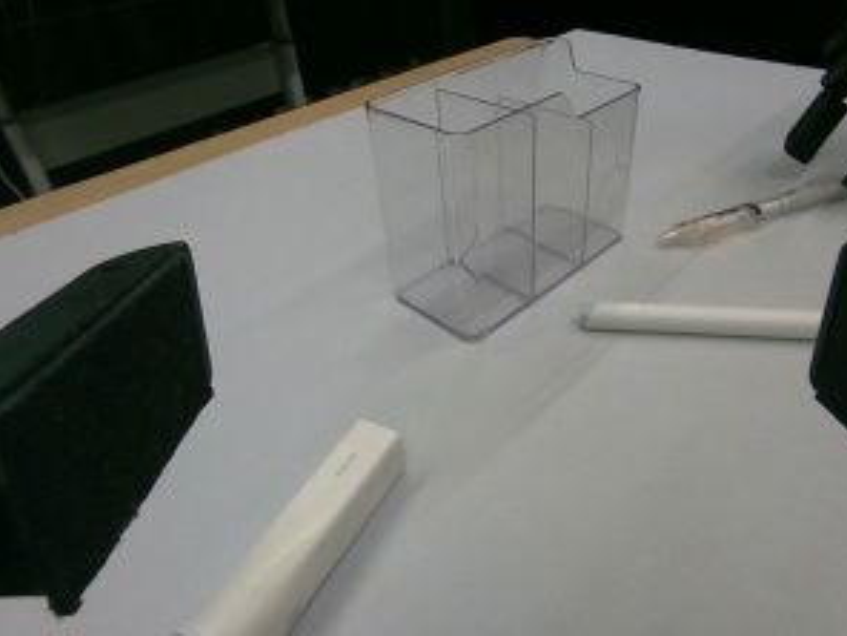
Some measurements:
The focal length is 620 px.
**Question:** Hauling the translucent pen-like stick at (711,227) over to the white marker at (258,603), which side of the translucent pen-like stick at (711,227) is the leading side, left or right?
**Answer:** left

**Question:** A vertical partition drawn in the image halfway between the white marker at (258,603) and the translucent pen-like stick at (711,227) splits the picture in two. Which part holds the translucent pen-like stick at (711,227): right or left?
**Answer:** right

**Question:** Rebuilding this photo as paper cutout layers, should the white marker at (258,603) be placed in front of the translucent pen-like stick at (711,227)?
**Answer:** yes

**Question:** Taking image rows numbered from the top, is the row of the translucent pen-like stick at (711,227) minus the row of the white marker at (258,603) negative or positive?
**Answer:** negative

